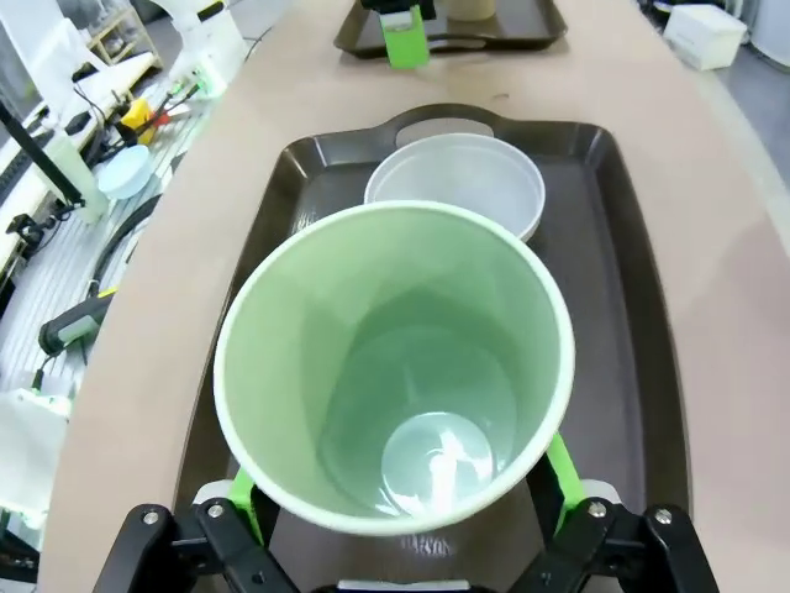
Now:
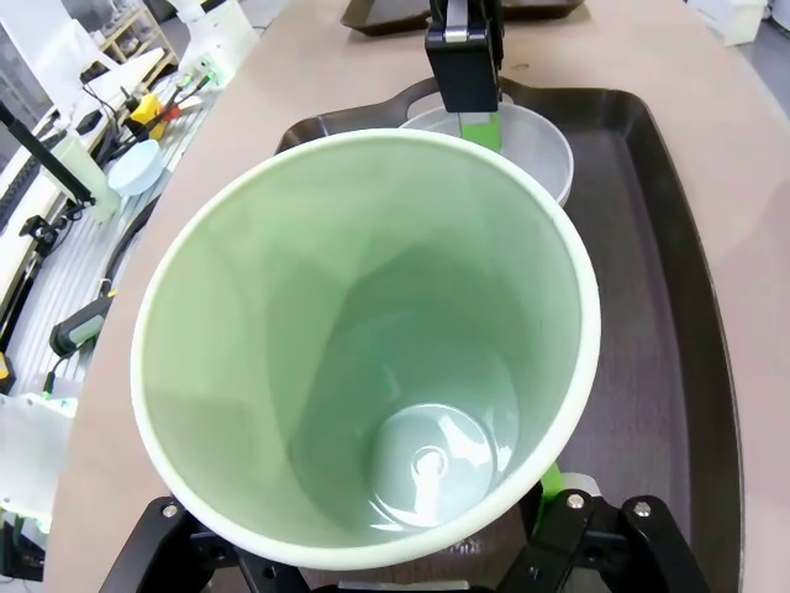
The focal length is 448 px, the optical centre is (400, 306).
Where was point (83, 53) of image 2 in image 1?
[75, 53]
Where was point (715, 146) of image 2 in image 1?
[677, 177]
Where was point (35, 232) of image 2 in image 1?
[22, 231]
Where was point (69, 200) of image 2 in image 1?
[58, 201]
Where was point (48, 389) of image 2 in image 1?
[37, 386]
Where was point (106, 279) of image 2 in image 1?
[94, 280]
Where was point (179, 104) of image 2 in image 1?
[169, 111]
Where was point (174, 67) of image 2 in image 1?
[158, 70]
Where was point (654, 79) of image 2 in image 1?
[625, 113]
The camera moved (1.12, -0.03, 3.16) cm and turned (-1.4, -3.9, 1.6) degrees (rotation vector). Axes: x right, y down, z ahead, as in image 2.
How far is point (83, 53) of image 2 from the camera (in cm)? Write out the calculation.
Same point in image 1: (75, 53)
Lens distortion: too large to triangulate
Estimated depth: about 75.8 cm
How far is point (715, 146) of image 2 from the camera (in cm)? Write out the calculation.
Same point in image 1: (677, 177)
Lens distortion: too large to triangulate
Estimated depth: about 27.1 cm
